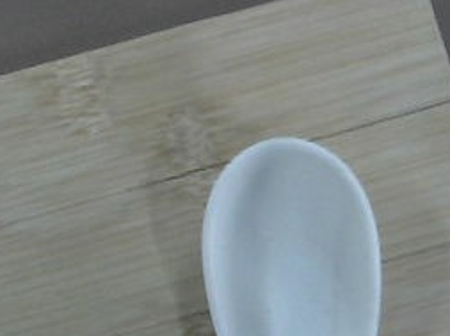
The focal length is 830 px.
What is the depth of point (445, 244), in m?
0.185
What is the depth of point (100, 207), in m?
0.187
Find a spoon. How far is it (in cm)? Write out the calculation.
Position in the image: (292, 260)
Edges: (216, 331), (376, 331)
Size in pixels = 376 - 216 = 160 px
Physical size ≈ 3.3 cm
Depth = focal length · physical size / size in pixels = 830 · 3.3 / 160 = 17.1 cm
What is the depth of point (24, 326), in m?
0.184
